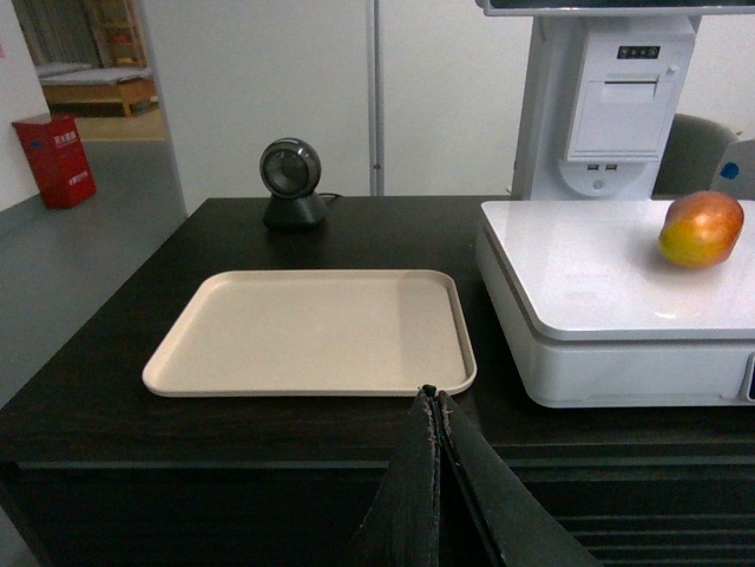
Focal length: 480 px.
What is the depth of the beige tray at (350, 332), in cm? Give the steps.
True size ~ 30.2 cm
Opposite edges: (167, 334), (466, 332)
Size in the image = sqrt((466 - 167)**2 + (334 - 332)**2) = 299 px
Distance from the camera = focal length * true size / size in the image = 480 * 30.2 / 299 = 48.5 cm
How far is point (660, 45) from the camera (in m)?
0.54
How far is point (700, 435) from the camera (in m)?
0.38
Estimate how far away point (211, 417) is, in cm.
39.9
